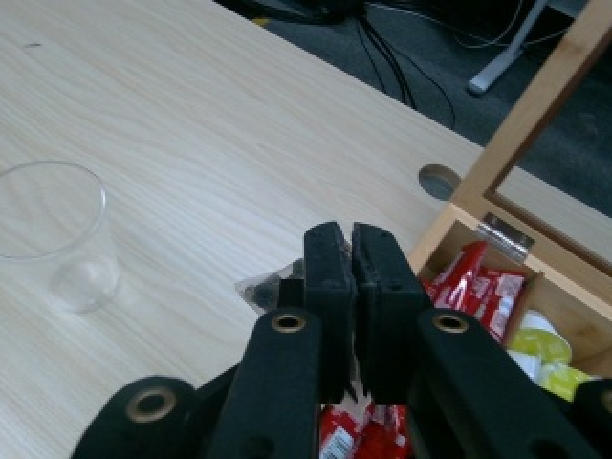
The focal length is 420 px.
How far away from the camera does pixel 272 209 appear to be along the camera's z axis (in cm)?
37.1

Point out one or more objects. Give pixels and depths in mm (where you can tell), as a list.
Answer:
- dark packet (274,287)
- box (467,217): 304 mm
- cup (39,230): 274 mm

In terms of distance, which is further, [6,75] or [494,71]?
[494,71]

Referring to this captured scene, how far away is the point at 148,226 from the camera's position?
0.342m

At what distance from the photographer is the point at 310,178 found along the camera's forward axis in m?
0.398

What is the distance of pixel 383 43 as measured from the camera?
1706 millimetres

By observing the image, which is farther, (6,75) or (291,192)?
(6,75)

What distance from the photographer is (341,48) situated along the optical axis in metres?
1.643

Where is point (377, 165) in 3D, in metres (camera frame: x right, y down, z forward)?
(0.073, -0.065, 0.422)

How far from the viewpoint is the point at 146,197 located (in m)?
0.357

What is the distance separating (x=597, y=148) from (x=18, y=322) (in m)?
1.854

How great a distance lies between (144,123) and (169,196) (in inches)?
3.72

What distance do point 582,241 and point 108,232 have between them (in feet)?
1.403

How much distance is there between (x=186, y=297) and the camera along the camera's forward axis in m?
0.313

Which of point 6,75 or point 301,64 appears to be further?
point 301,64

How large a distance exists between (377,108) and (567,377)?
1.101 feet

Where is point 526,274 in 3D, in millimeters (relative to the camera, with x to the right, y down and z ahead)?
(155, 32, 290)

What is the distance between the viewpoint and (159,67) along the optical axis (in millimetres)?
456
